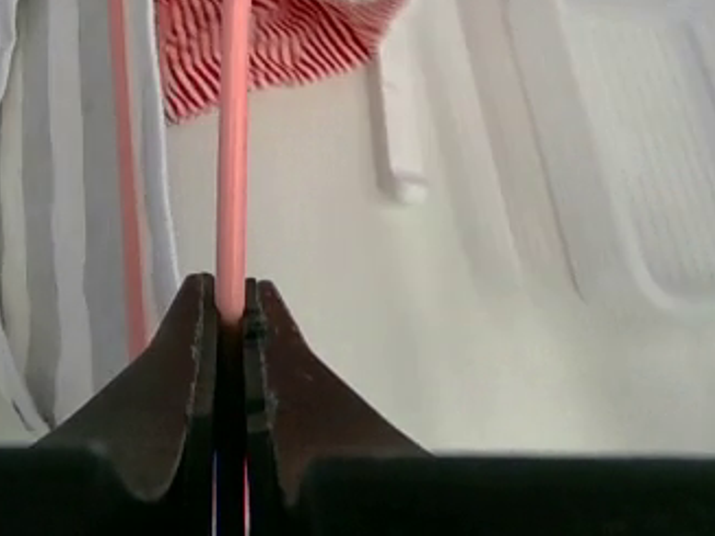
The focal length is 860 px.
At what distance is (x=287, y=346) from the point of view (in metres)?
0.106

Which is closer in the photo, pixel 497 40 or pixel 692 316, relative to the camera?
pixel 692 316

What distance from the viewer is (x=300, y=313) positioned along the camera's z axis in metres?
0.594

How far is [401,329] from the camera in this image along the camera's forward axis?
624 mm

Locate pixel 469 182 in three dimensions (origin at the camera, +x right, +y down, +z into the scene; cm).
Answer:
(8.7, -6.9, 69.1)

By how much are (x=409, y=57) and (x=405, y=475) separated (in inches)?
26.42

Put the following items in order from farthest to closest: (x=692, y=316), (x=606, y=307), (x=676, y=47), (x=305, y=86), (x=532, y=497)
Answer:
(x=676, y=47)
(x=606, y=307)
(x=305, y=86)
(x=692, y=316)
(x=532, y=497)

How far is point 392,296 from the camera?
62.9cm

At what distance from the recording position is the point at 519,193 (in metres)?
0.709

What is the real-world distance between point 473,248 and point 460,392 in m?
0.113

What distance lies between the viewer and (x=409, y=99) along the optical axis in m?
0.669

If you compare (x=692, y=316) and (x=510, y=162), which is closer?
(x=692, y=316)

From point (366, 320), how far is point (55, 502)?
57.9cm

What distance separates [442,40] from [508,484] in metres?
0.722

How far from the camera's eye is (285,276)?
59.8cm

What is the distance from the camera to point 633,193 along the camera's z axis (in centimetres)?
75.3

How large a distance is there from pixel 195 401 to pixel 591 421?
2.021ft

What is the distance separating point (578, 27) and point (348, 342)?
39.1cm

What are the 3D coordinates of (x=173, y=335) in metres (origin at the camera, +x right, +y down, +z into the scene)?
(-0.023, 0.009, 0.107)

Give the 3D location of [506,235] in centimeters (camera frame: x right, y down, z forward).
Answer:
(11.4, -2.7, 68.9)

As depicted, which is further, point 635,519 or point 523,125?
point 523,125

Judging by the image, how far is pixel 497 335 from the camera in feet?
2.157

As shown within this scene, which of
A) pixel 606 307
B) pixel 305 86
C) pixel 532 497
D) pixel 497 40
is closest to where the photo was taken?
pixel 532 497
